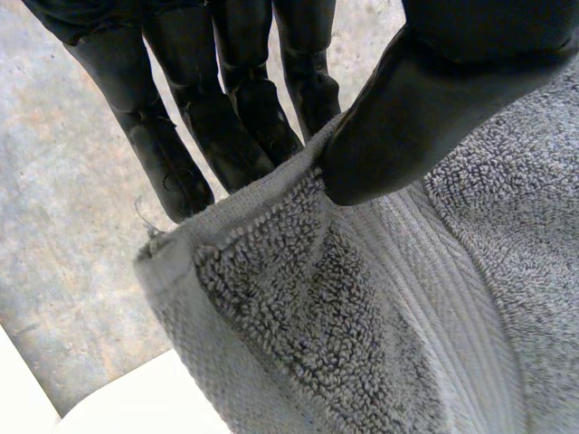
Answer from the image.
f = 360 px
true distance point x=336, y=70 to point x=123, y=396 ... 0.641 m
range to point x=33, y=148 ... 0.515 m
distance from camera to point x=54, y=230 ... 0.531 m
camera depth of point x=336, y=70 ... 0.656 m
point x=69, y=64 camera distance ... 0.520 m
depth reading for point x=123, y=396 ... 0.510 m
